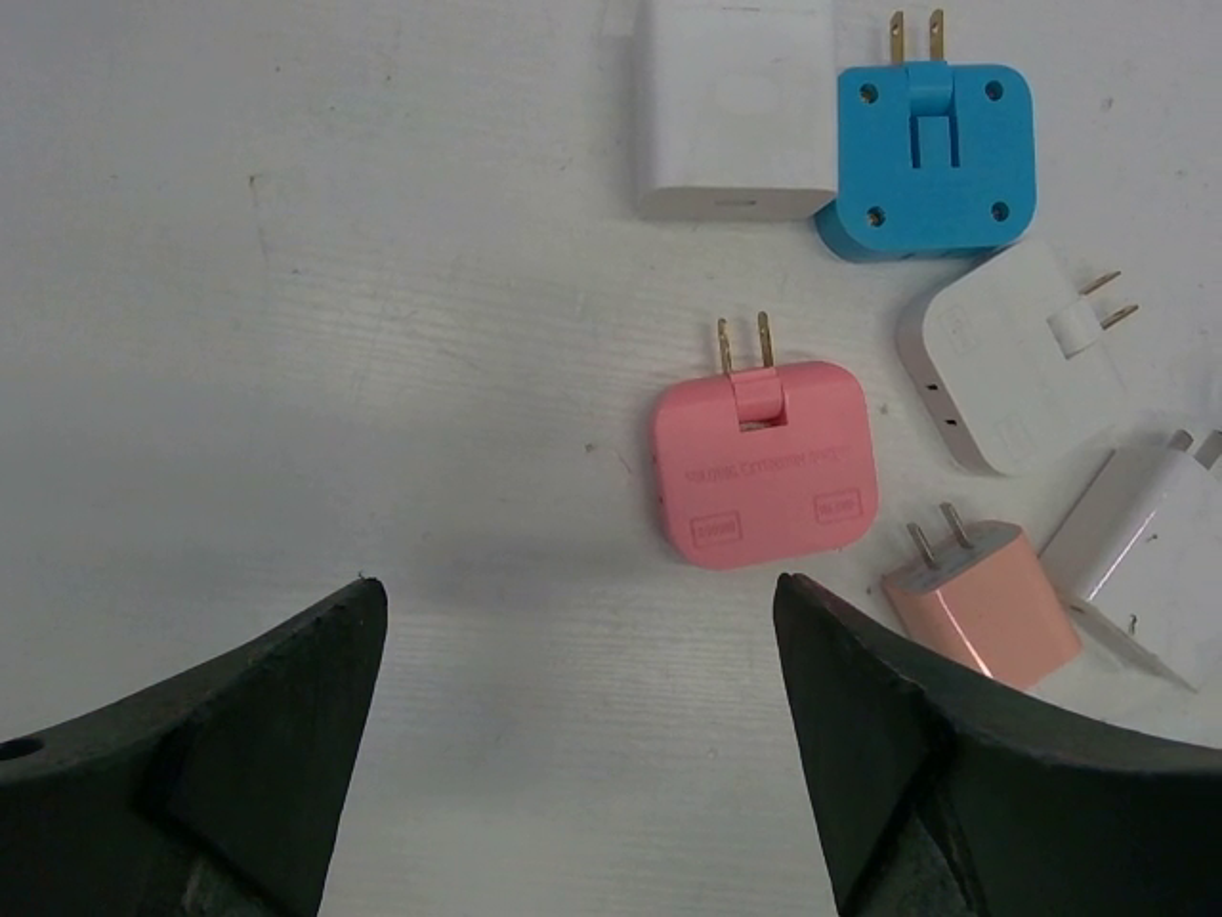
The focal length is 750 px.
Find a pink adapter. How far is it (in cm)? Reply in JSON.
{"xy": [762, 465], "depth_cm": 21.6}
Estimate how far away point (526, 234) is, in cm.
22.1
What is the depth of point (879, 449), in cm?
23.7
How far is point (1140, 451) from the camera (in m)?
0.235
